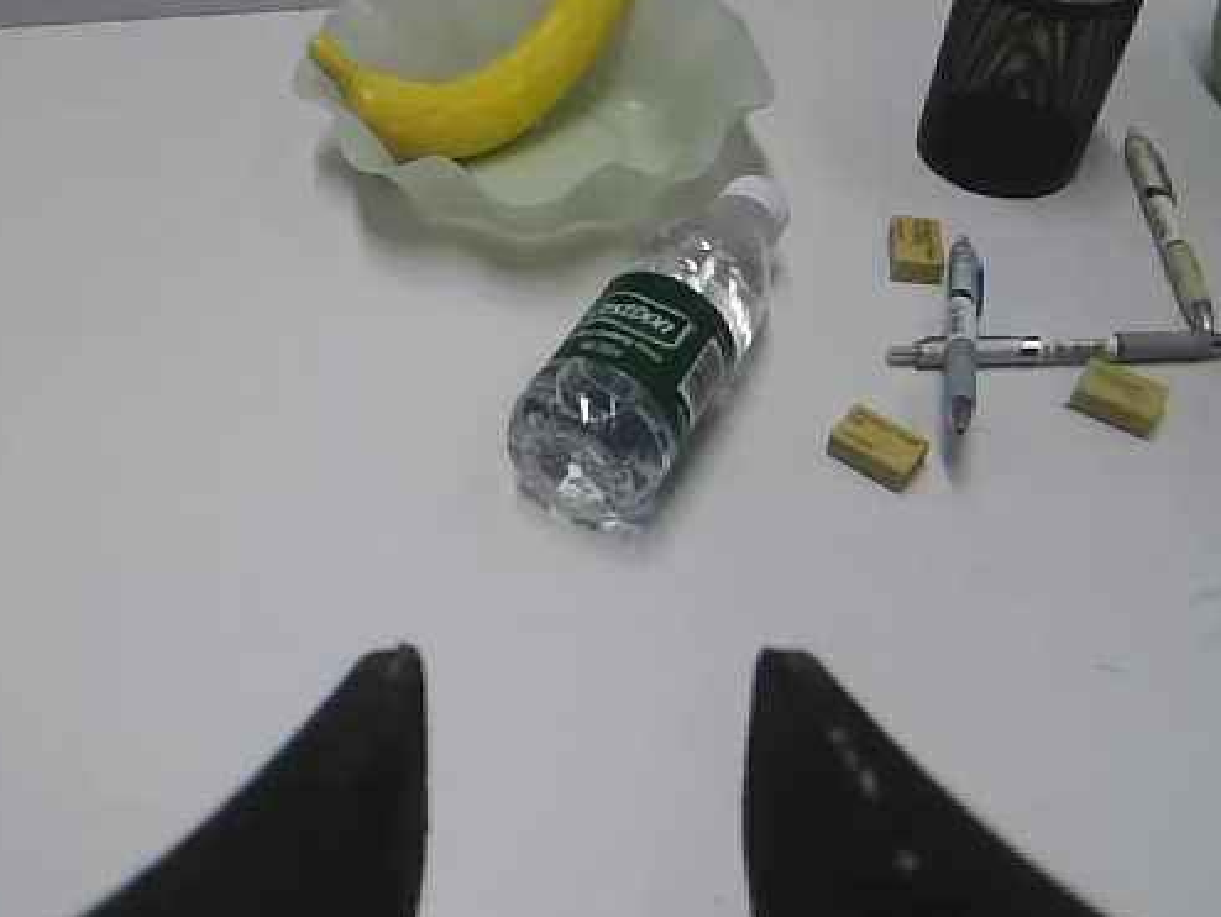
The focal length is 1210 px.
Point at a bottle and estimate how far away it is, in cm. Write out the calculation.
Location: (601, 418)
Edge pixels: (594, 306), (723, 384)
Size in the image = √((723 - 594)² + (384 - 306)²) = 151 px
Physical size ≈ 5.6 cm
Depth = focal length × physical size / size in the image = 1210 × 5.6 / 151 = 44.9 cm
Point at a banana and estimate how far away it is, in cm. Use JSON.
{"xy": [460, 119], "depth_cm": 57.3}
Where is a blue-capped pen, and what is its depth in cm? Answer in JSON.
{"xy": [965, 275], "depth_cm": 51.8}
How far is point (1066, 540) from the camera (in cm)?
44.2
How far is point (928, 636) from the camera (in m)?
0.41
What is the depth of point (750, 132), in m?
0.62
